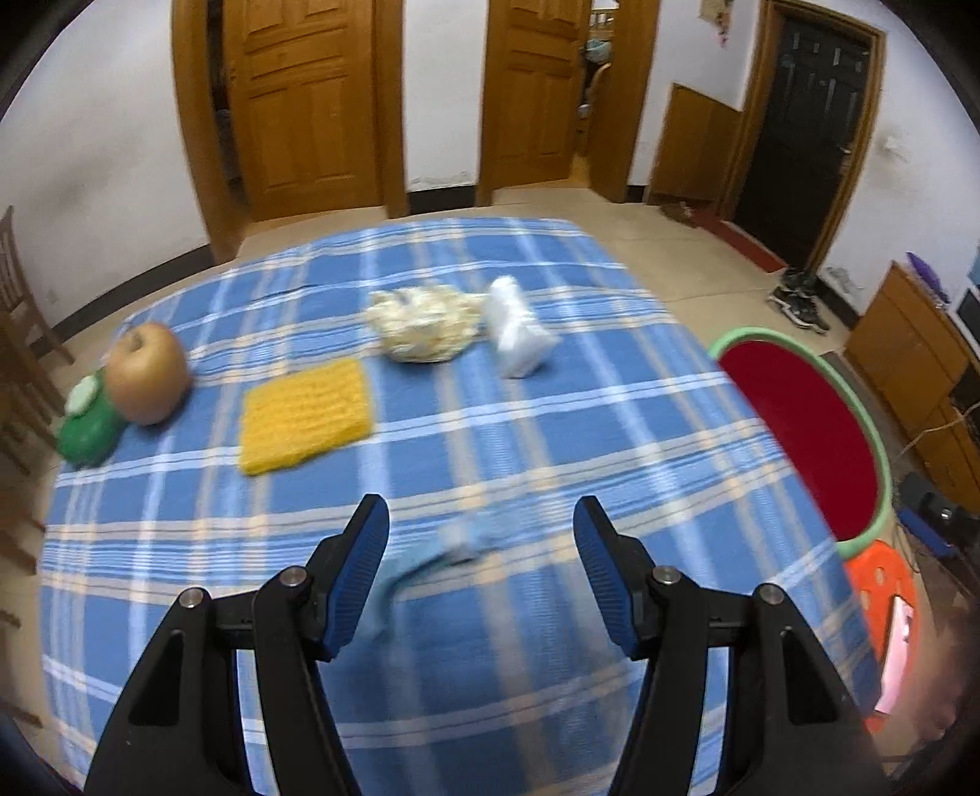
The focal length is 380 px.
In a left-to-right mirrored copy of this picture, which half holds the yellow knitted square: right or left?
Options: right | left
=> right
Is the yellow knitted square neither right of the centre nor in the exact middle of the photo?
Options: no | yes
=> yes
